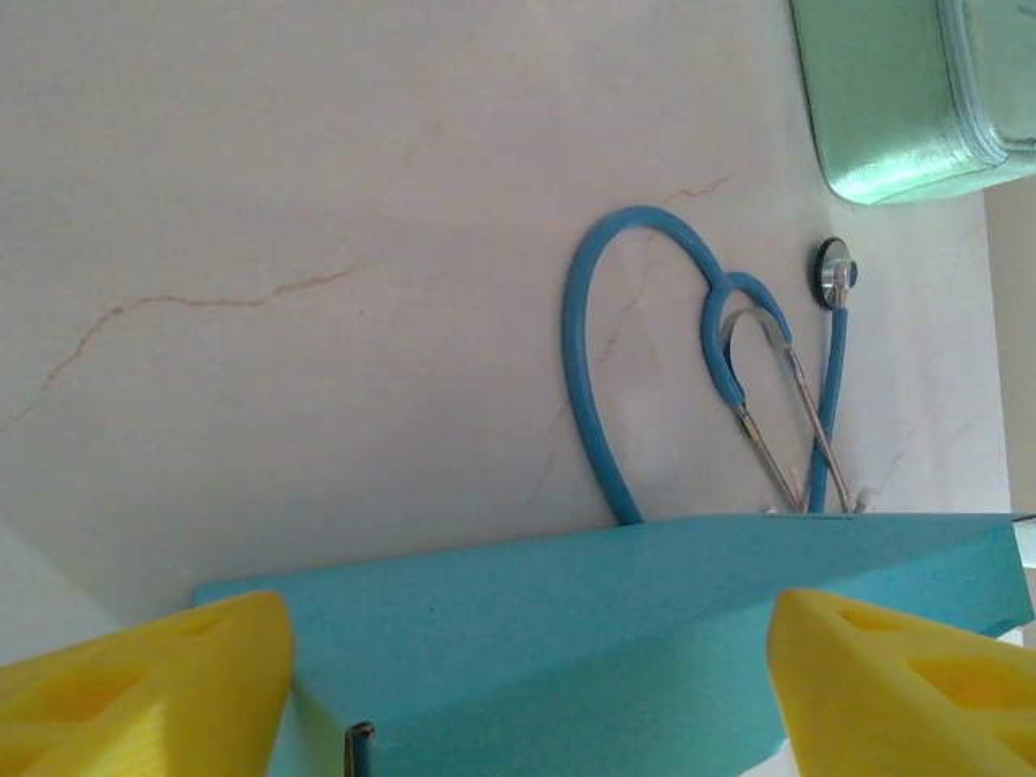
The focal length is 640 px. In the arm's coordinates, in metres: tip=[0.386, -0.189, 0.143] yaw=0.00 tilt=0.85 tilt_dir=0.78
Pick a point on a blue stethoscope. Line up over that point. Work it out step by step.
Blue stethoscope: at (570, 347)
Going straight down, the gripper lands at: (270, 542)
Error right in the picture ≈ 0.117 m
Error up in the picture ≈ 0.070 m
Picture right, in the arm's axes = (cos(yaw), sin(yaw)) = (cos(0.00), sin(0.00)) = (1.000, 0.000)
Picture up, in the arm's axes = (-sin(yaw), cos(yaw)) = (0.000, 1.000)
Move = error right × picture right + error up × picture up = 0.117 × (1.000, 0.000) + 0.070 × (0.000, 1.000) = (0.117, 0.070) m
Goal = tip + move = (0.386, -0.189) + (0.117, 0.070) = (0.503, -0.119) m
Length of the move = √(0.117² + 0.070²) = 0.136 m
Lined up already (within 0.02 m)? 0.136 ≥ 0.02, so no
